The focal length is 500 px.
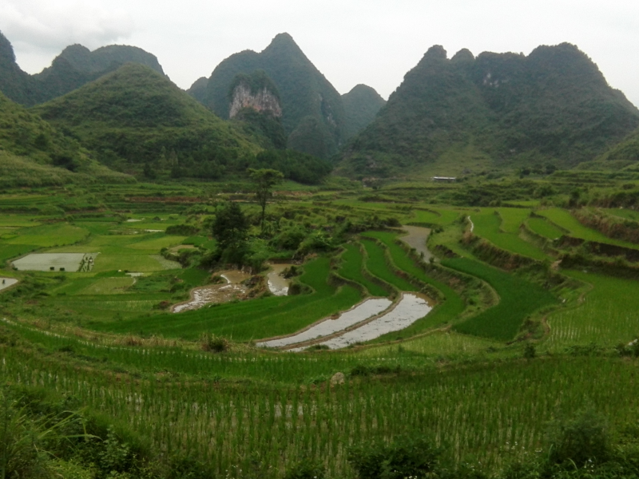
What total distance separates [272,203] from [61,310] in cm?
3148

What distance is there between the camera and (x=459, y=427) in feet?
17.9

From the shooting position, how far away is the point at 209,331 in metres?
11.7

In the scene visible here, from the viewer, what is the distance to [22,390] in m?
5.43

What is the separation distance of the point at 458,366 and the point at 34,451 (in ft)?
19.7

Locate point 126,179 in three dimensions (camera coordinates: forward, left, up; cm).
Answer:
(5565, 2167, 677)

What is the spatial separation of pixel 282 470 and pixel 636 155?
52.9 m

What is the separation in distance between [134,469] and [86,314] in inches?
481

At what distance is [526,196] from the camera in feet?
128

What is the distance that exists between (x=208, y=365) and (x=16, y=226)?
3159 cm

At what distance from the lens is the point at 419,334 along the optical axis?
11953 mm

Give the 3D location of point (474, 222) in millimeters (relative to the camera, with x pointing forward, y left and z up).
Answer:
(27528, -8569, 949)

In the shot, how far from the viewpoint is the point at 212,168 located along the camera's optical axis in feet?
205

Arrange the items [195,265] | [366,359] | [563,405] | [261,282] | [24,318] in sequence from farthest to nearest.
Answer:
[195,265]
[261,282]
[24,318]
[366,359]
[563,405]

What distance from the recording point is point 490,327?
39.0 ft

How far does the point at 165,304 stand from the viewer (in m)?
17.2

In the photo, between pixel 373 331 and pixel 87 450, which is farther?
pixel 373 331

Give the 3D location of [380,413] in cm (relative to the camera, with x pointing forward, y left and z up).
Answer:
(579, -71, -203)

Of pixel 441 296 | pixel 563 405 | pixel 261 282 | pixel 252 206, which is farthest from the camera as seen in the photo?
pixel 252 206

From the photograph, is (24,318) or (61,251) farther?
(61,251)

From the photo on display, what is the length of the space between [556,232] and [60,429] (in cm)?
1924

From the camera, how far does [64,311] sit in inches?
603

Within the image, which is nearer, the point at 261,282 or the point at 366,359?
the point at 366,359
